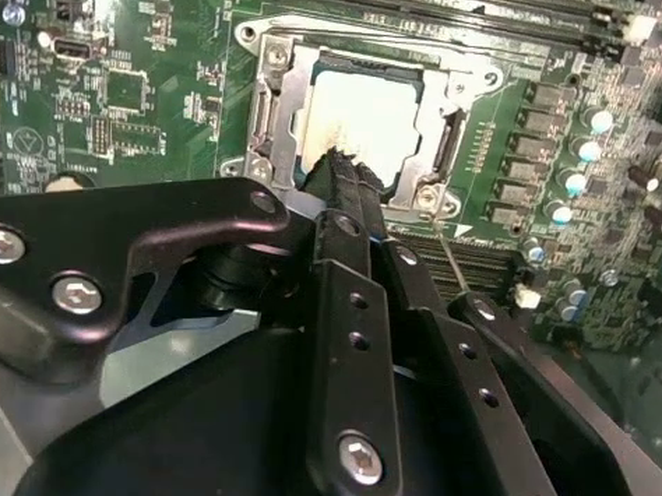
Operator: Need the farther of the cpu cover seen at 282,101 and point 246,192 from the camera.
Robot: the cpu cover seen at 282,101
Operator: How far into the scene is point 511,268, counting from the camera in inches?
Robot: 9.9 inches
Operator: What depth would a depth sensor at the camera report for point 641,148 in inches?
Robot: 9.0 inches
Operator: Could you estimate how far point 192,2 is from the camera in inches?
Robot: 7.7 inches
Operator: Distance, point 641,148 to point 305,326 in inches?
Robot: 7.8 inches
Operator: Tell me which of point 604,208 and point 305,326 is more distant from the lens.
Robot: point 604,208
